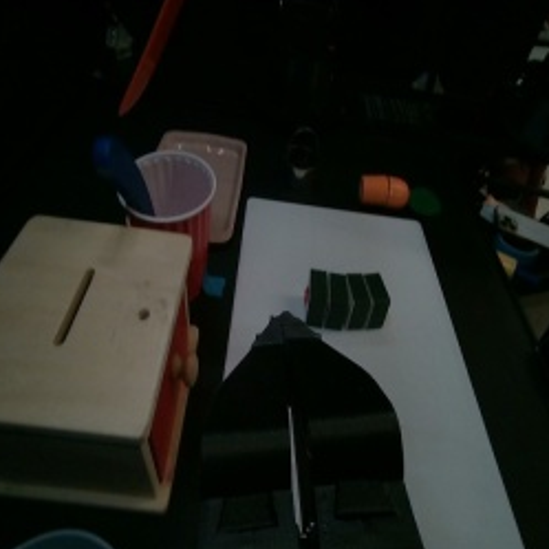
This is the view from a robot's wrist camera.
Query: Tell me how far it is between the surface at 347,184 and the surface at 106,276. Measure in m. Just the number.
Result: 0.454
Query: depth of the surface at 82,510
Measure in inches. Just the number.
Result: 11.6
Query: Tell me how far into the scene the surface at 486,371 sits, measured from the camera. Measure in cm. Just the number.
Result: 41.7
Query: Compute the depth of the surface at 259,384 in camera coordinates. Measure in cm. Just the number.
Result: 9.3
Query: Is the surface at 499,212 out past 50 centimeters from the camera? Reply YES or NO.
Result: YES
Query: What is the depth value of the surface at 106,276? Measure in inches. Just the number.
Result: 11.3
